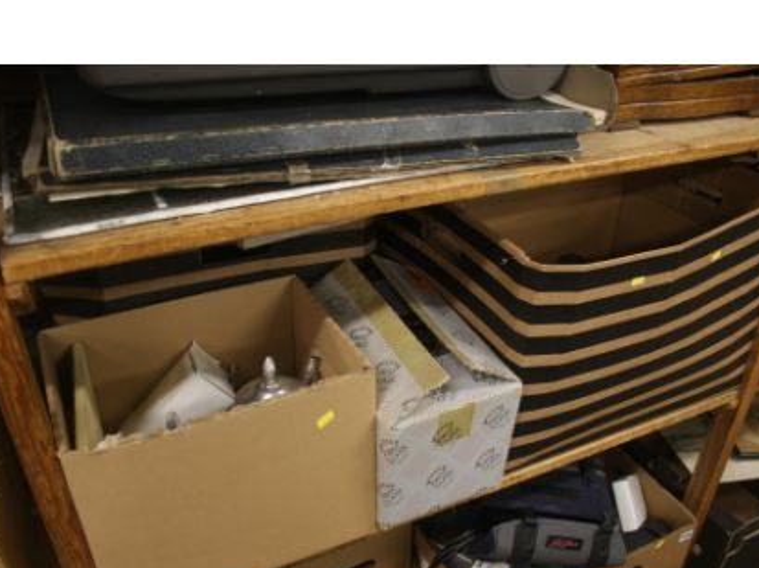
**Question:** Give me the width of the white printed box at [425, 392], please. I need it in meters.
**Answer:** I'd put it at 0.191 meters.

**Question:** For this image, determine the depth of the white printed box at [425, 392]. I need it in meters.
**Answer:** 1.371 meters, roughly.

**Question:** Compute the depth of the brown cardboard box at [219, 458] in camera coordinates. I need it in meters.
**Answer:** Looks like 1.259 meters.

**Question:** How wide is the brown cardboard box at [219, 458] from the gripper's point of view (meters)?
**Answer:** Something like 0.406 meters.

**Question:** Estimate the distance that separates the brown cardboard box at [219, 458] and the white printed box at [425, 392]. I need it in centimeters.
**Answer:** I get 29.6 centimeters.

